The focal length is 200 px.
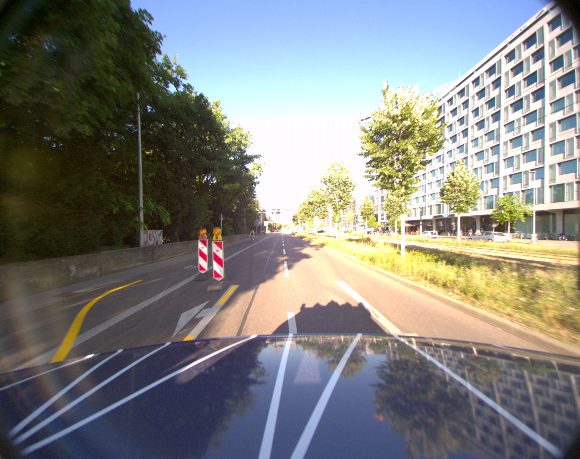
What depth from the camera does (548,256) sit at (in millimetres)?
10660

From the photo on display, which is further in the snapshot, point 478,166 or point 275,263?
point 478,166

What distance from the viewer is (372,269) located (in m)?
7.45

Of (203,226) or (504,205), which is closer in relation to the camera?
(203,226)

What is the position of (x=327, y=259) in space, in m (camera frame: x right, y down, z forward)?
(1.91, 1.47, 10.82)

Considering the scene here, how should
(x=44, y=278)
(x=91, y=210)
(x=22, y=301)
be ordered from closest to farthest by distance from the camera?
(x=22, y=301) < (x=44, y=278) < (x=91, y=210)

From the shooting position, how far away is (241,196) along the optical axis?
31089 millimetres

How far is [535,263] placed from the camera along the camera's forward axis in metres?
8.34

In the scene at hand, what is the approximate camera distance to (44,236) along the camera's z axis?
634cm

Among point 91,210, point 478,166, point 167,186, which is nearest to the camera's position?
point 91,210

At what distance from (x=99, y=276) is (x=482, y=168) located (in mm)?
52703

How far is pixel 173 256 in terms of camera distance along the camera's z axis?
10.9 metres

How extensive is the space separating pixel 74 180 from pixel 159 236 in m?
5.39

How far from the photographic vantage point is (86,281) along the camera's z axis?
610 cm

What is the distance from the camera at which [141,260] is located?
847 cm

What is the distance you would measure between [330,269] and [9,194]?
9790 mm

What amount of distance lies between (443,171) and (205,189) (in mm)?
51928

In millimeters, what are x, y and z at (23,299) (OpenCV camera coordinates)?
(-6077, 1532, 4620)

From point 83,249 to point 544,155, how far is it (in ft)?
160

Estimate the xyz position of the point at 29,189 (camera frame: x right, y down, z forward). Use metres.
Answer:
(-7.34, -1.18, 5.72)

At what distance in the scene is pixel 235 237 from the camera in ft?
84.1

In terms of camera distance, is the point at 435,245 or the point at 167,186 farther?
the point at 435,245

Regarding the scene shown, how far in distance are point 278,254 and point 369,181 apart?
7236 millimetres
